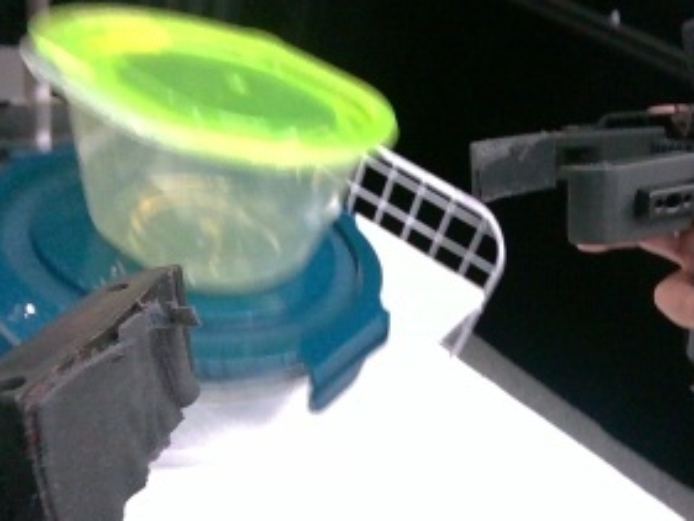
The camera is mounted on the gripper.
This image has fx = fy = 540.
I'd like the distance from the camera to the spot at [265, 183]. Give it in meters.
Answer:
0.154 meters
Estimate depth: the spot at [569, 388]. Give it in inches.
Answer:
51.4 inches
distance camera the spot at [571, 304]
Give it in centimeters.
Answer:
122.6 centimeters
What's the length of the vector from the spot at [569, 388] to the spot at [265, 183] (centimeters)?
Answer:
133.8 centimeters
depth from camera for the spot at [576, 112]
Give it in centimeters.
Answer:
101.9 centimeters
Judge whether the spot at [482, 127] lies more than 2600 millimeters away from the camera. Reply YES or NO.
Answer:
NO
